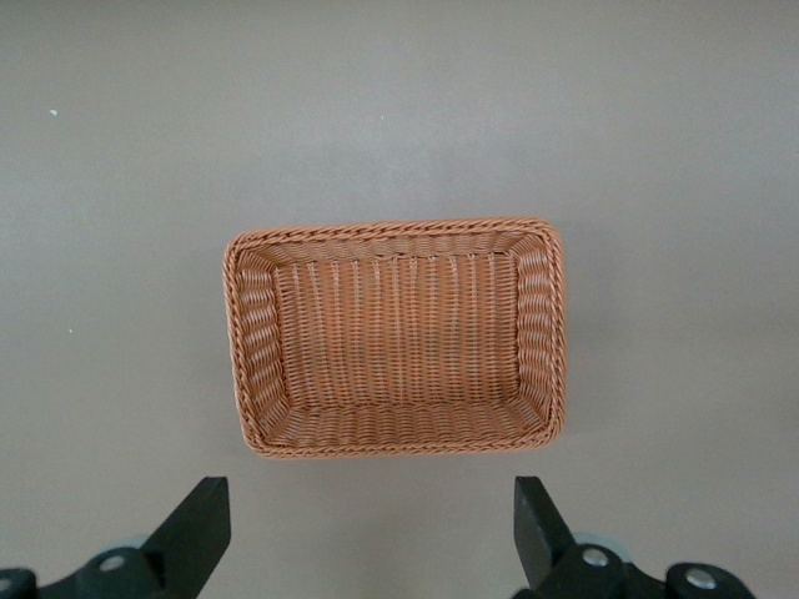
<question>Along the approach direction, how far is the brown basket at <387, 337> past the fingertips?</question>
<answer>~0.388m</answer>
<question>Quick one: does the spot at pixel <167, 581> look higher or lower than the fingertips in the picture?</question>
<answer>lower</answer>
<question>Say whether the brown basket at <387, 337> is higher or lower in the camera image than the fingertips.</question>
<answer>higher</answer>
